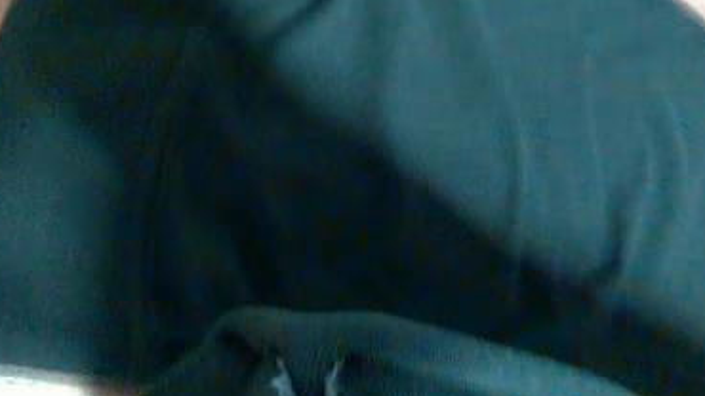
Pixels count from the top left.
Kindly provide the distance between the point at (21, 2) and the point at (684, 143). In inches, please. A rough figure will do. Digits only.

16

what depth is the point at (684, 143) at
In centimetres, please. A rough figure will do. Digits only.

42

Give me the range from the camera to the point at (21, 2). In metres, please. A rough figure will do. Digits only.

0.20

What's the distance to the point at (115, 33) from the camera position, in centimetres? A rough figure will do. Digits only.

22

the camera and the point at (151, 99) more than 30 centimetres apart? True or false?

false

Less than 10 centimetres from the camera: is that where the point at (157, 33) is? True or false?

false

